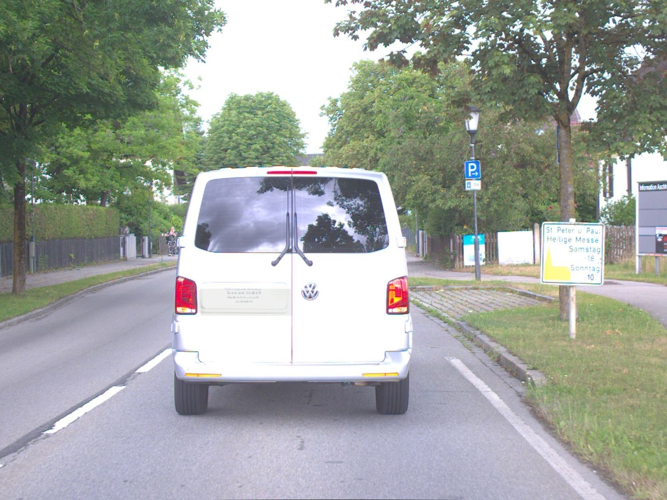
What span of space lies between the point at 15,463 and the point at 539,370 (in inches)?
252

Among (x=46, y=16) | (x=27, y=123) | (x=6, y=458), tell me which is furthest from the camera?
(x=27, y=123)

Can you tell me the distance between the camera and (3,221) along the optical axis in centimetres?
4155

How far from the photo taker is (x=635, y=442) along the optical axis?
941 centimetres

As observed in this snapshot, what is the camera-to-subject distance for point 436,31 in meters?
19.7

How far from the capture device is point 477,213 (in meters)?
40.9

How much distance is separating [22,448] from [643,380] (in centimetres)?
590

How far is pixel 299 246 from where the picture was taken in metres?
10.4

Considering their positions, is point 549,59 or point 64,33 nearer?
point 549,59

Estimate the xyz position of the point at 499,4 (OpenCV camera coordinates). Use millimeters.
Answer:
(2023, -2984, 17461)

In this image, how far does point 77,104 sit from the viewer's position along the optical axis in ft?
98.9

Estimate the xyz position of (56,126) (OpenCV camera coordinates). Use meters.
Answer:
(-5.89, -2.60, 30.26)

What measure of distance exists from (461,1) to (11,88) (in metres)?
13.6

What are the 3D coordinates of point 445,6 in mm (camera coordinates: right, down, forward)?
(1418, -3067, 18107)

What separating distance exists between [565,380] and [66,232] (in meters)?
38.1

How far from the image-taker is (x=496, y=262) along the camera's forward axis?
40.9 m

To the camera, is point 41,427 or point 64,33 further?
point 64,33

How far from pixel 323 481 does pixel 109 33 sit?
17629 mm

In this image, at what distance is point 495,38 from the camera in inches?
680

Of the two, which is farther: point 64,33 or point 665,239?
point 665,239

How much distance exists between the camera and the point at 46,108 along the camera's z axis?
30644 millimetres

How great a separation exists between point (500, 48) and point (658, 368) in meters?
5.49

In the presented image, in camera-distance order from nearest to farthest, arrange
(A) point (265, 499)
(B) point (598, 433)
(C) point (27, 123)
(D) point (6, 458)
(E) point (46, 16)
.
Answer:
1. (A) point (265, 499)
2. (D) point (6, 458)
3. (B) point (598, 433)
4. (E) point (46, 16)
5. (C) point (27, 123)
